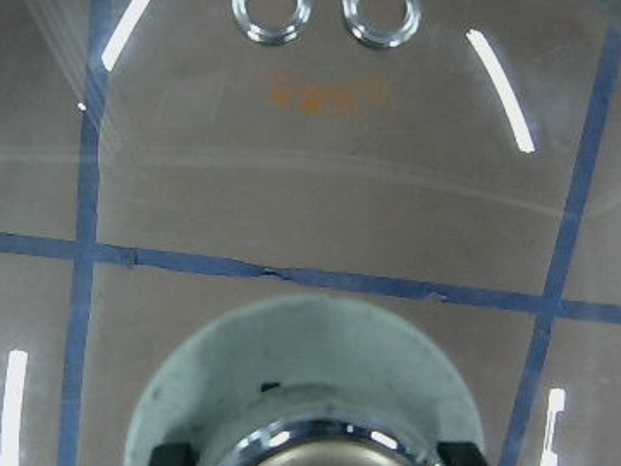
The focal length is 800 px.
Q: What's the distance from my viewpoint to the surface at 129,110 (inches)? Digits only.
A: 14.0
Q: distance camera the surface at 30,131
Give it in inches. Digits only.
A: 14.0
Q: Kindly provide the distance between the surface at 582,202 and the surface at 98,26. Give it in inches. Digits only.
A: 9.3
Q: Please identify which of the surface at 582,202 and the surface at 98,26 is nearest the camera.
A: surface at 98,26
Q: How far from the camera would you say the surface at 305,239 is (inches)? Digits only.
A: 15.6
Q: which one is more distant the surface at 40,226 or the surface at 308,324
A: surface at 40,226
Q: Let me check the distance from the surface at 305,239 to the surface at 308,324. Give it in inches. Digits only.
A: 9.6
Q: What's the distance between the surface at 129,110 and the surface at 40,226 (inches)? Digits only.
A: 3.0
